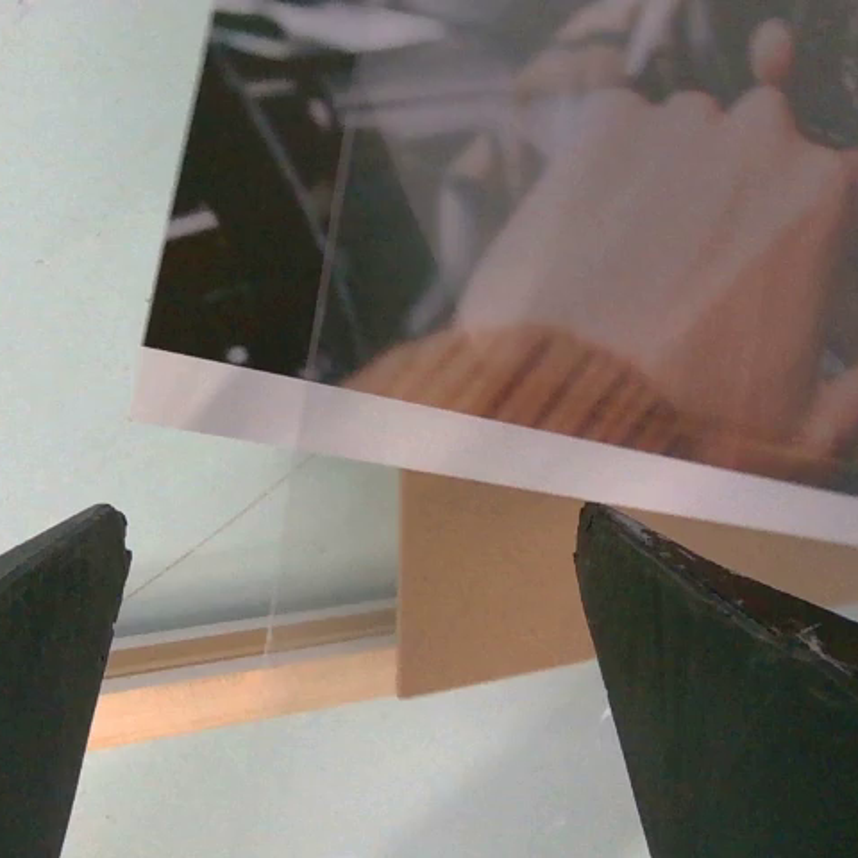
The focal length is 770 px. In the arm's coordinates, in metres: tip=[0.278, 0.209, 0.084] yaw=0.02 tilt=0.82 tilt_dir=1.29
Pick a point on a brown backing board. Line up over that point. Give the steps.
Brown backing board: pixel (488, 603)
Going straight down, the gripper lands at: (278, 468)
Error right in the picture: about 0.063 m
Error up in the picture: about -0.043 m
Picture right, in the arm's axes = (cos(yaw), sin(yaw)) = (cos(0.02), sin(0.02)) = (1.000, 0.020)
Picture up, in the arm's axes = (-sin(yaw), cos(yaw)) = (-0.020, 1.000)
Move = error right * picture right + error up * picture up = 0.063 * (1.000, 0.020) + (-0.043) * (-0.020, 1.000) = (0.064, -0.042) m
Target = tip + move = (0.278, 0.209) + (0.064, -0.042) = (0.342, 0.167) m
Length of the move = sqrt(0.064^2 + (-0.042)^2) = 0.077 m
Lined up already (within 0.02 m)? 0.077 >= 0.02, so no
